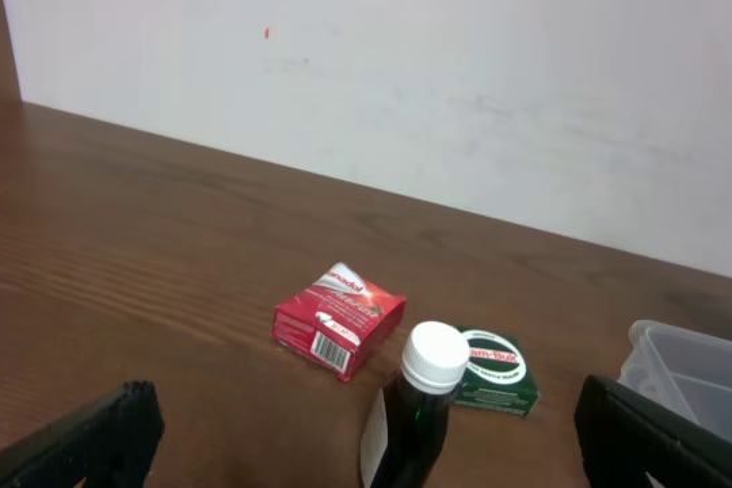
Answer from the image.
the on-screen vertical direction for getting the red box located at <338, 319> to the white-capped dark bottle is down
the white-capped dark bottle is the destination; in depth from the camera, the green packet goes closer
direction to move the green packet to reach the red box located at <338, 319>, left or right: left
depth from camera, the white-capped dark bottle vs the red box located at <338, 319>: closer
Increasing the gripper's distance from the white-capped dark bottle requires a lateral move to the left.
